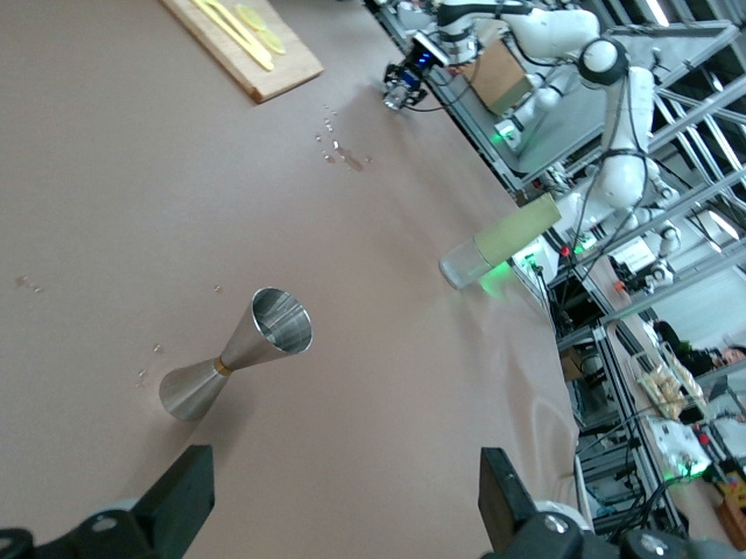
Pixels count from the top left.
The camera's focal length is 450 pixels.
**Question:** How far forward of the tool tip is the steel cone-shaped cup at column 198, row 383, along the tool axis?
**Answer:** 15.1 centimetres.

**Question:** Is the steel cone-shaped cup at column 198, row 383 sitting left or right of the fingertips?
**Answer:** From what I can see, left.

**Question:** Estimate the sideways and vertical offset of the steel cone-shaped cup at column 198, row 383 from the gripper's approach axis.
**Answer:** Go 11.6 centimetres to the left and 2.1 centimetres down.

